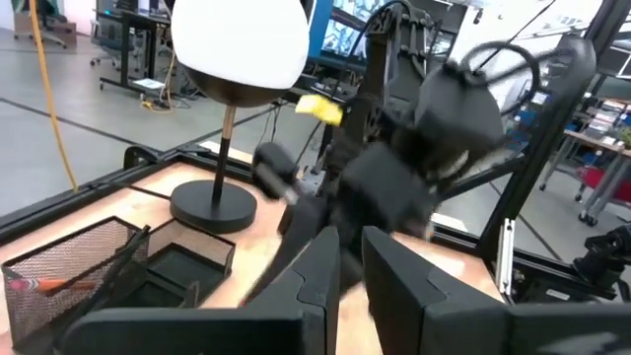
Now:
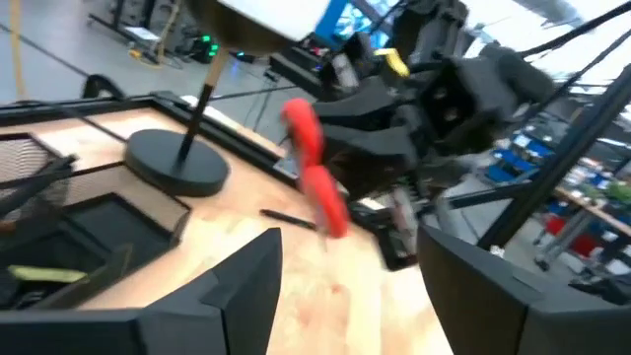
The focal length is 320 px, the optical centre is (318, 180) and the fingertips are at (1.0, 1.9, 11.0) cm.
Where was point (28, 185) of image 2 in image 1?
[123, 256]
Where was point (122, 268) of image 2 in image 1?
[195, 301]
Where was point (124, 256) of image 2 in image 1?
[195, 291]
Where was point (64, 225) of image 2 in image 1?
[149, 275]
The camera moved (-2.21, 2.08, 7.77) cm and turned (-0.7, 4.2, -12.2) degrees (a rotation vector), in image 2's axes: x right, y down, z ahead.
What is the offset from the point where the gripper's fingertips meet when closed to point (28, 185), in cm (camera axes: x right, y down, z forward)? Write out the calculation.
Match in image 1: (123, 256)
Lens distortion: small
Corrected for the turn = (123, 256) rotated by (0.7, -4.2, 12.2) degrees = (78, 208)
Parallax in x = 78 − 28 = 50 px
Pixels from centre = 78 − 318 = -240 px
Depth = (focal length × move right − pixels from centre × move ahead) / parallax = (320 × (-2.21) − (-240) × 7.77) / 50 = (-707.2 − (-1864.8)) / 50 = 1157.6 / 50 = 23.2 cm
Right of the camera ≈ -21.3 cm
Down from the camera ≈ 0.4 cm
Offset = (right, down, depth) − fingertips = (-21.3, 0.4, 23.2) − (1.0, 1.9, 11.0) = (-22.3, -1.5, 12.2) cm
Would closing now pinch that exact spot? no
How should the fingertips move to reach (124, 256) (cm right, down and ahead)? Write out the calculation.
Match in image 1: (195, 291)
Lens distortion: small
Corrected for the turn = (195, 291) rotated by (0.7, -4.2, 12.2) degrees = (147, 259)
Parallax in x = 147 − 124 = 23 px
Pixels from centre = 147 − 318 = -171 px
Depth = (focal length × move right − pixels from centre × move ahead) / parallax = (320 × (-2.21) − (-171) × 7.77) / 23 = (-707.2 − (-1328.67)) / 23 = 621.47 / 23 = 27.0 cm
Right of the camera ≈ -16.5 cm
Down from the camera ≈ 6.5 cm
Offset = (right, down, depth) − fingertips = (-16.5, 6.5, 27.0) − (1.0, 1.9, 11.0) = (-17.5, 4.6, 16.0) cm
Would closing now pinch that exact spot? no
